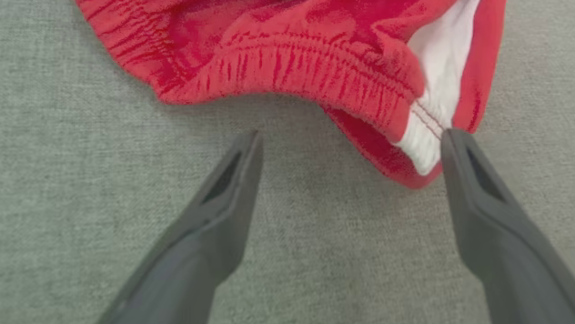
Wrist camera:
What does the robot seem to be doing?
Handling or folding a garment
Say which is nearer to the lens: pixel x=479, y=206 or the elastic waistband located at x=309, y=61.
Pixel x=479, y=206 sits closer.
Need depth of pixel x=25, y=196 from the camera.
The depth is 0.138 m.
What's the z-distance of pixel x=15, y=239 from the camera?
Close to 0.132 m.
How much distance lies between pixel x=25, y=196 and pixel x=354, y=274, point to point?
The distance is about 0.102 m.
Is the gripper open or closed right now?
Open
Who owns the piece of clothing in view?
I can't tell who owns it from the photo.
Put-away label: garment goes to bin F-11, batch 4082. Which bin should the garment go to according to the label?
Bin F-11
